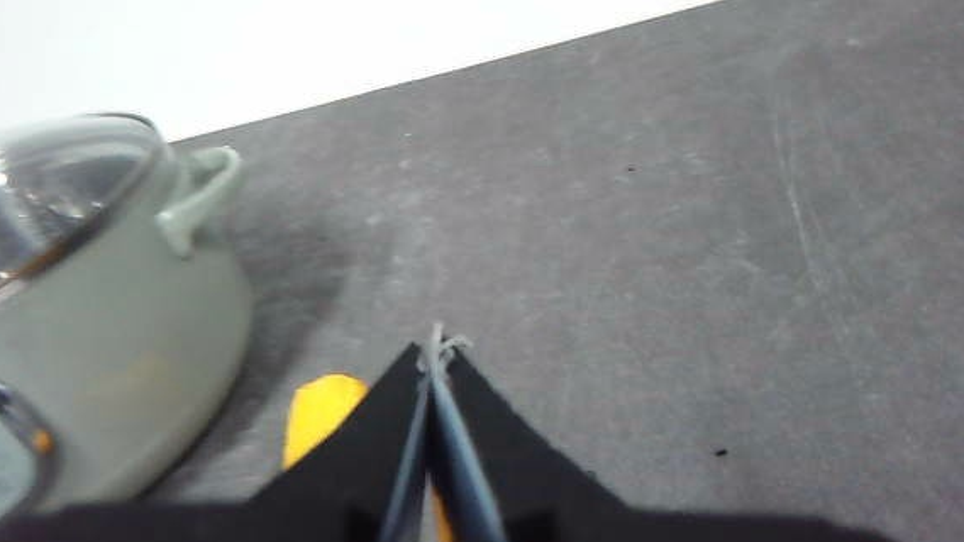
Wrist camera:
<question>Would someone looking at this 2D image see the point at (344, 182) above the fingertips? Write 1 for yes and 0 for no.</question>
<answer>1.</answer>
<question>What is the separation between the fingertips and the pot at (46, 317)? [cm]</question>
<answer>From the fingertips, the distance to the pot at (46, 317) comes to 24.5 cm.</answer>
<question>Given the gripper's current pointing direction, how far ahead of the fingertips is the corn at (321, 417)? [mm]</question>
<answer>The forward distance from the fingertips along the gripper's pointing direction to the corn at (321, 417) is 141 mm.</answer>
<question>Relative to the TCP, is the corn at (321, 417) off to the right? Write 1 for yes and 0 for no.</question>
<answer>0</answer>
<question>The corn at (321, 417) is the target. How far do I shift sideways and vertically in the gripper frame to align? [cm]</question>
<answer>To center the corn at (321, 417) on the tool axis, the gripper moves 4.7 cm to the left and 11.5 cm down.</answer>
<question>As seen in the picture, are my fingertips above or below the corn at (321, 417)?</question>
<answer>In the picture, the fingertips are above the corn at (321, 417).</answer>
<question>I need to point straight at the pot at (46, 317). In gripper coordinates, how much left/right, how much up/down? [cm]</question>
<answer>To center the pot at (46, 317) on the tool axis, the gripper moves 16.1 cm to the left and 8.3 cm down.</answer>
